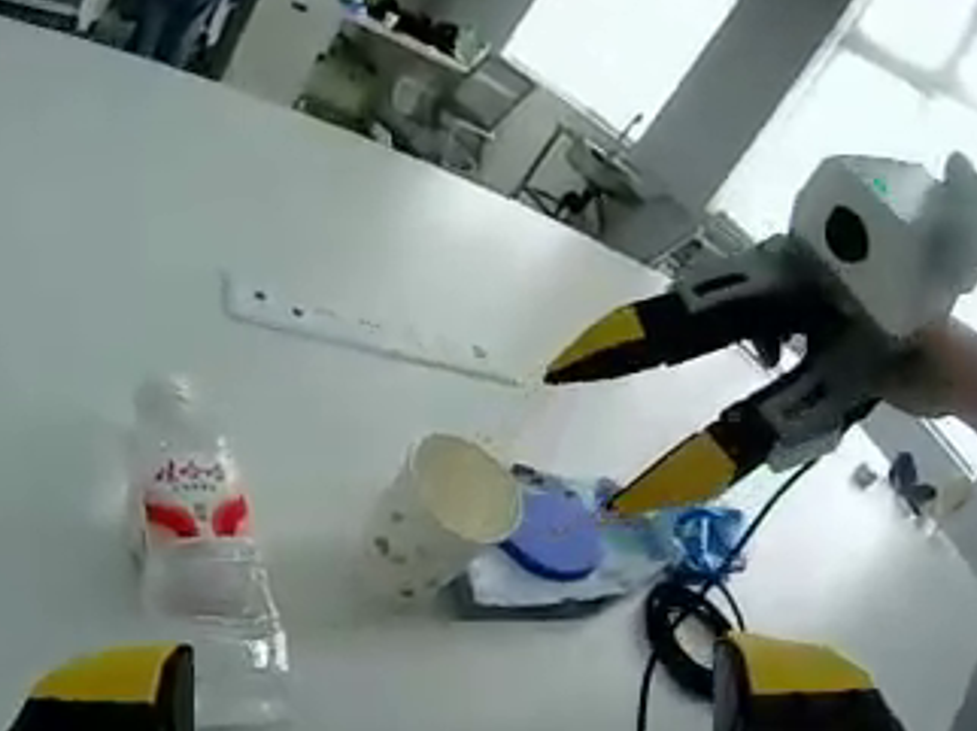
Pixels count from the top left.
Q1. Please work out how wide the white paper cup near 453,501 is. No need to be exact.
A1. 0.05 meters

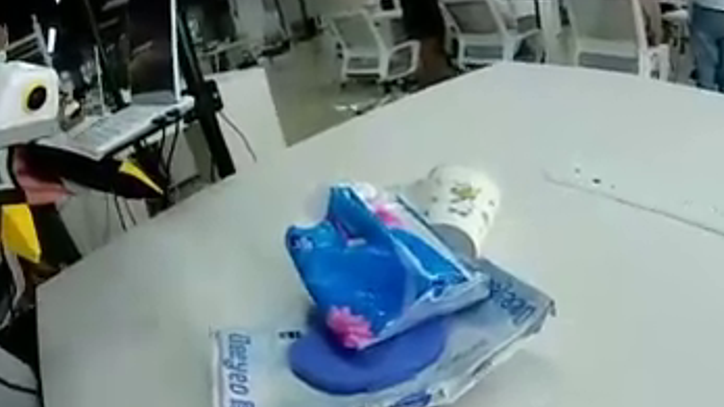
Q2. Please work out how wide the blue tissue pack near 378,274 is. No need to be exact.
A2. 0.10 meters

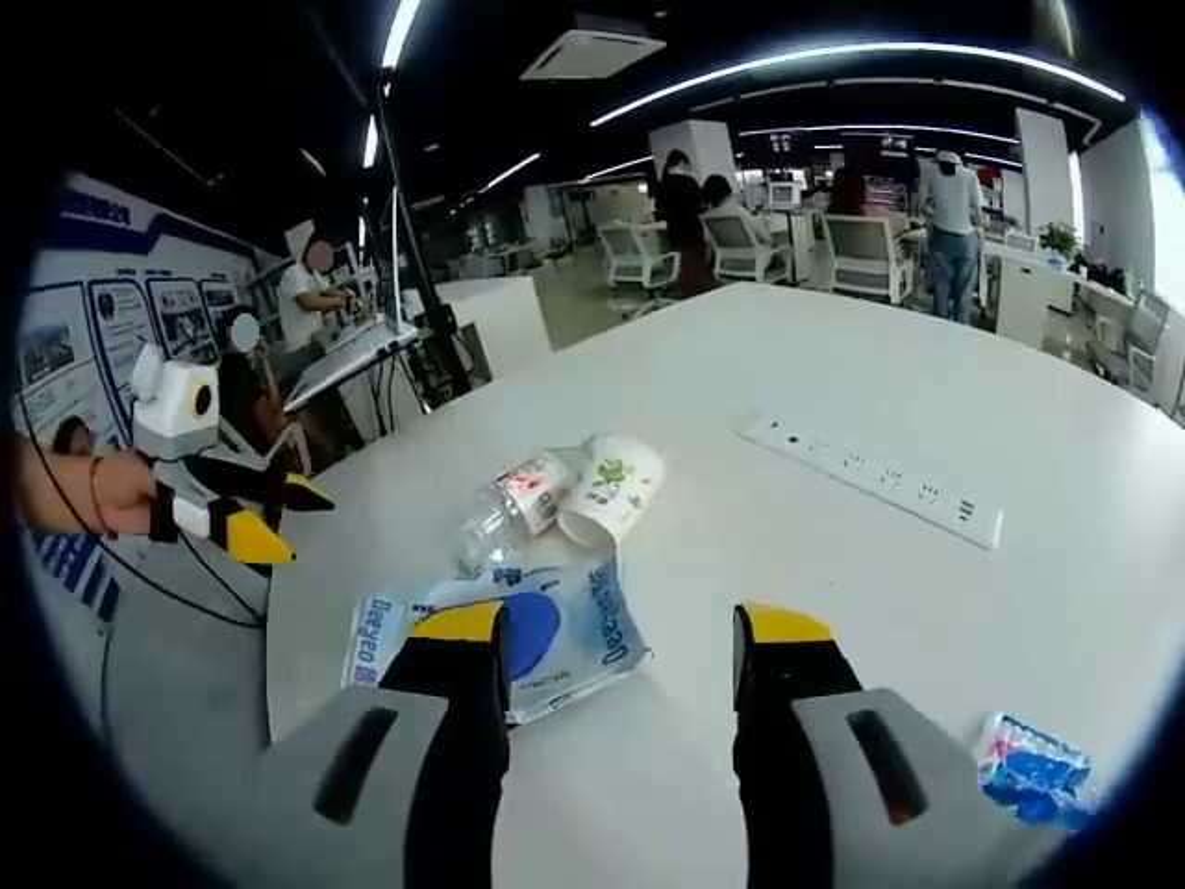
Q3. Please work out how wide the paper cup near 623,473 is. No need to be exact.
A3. 0.05 meters

